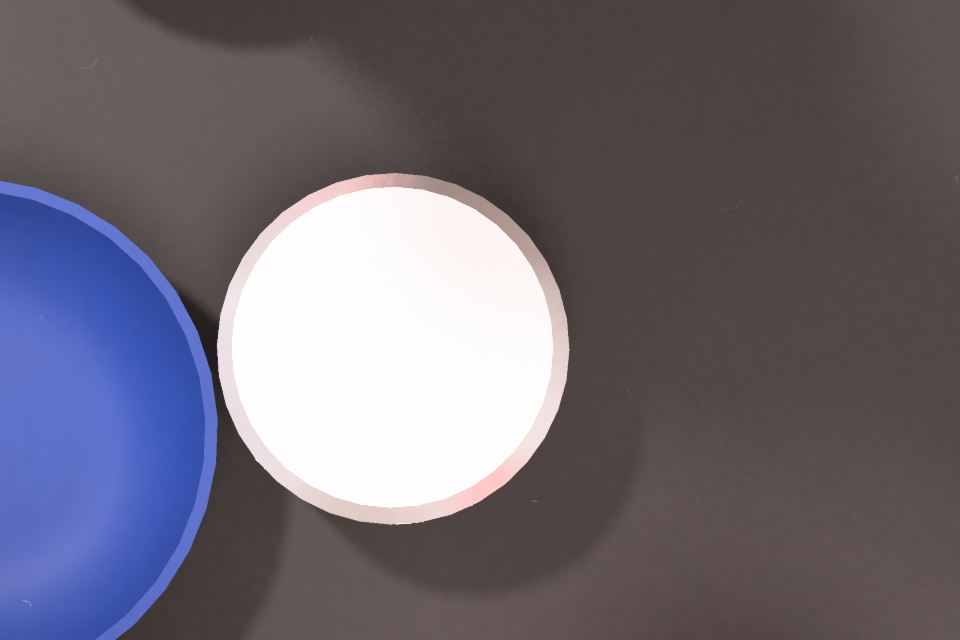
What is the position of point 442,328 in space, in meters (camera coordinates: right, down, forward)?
(-0.009, 0.002, 0.537)

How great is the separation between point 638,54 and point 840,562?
140mm

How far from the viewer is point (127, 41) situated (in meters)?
0.579

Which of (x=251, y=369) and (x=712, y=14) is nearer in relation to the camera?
(x=251, y=369)

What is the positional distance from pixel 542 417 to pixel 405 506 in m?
0.039

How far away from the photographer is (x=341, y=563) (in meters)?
0.567

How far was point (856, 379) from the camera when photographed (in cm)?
57.1

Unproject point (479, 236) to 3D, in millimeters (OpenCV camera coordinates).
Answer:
(0, -20, 539)

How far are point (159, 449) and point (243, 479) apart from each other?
0.024 m

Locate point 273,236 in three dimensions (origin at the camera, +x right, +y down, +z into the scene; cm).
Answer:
(-5.0, -2.0, 54.0)

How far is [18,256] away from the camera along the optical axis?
22.20 inches

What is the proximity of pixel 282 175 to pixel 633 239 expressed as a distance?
0.092m

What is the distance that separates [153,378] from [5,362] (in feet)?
0.129

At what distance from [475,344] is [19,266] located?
120mm

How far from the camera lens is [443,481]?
1.751ft

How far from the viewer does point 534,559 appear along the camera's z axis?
567mm

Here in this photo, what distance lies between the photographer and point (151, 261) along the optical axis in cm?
54.8

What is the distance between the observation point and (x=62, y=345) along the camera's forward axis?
1.864 feet

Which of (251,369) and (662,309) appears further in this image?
(662,309)

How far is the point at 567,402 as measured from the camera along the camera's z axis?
570mm
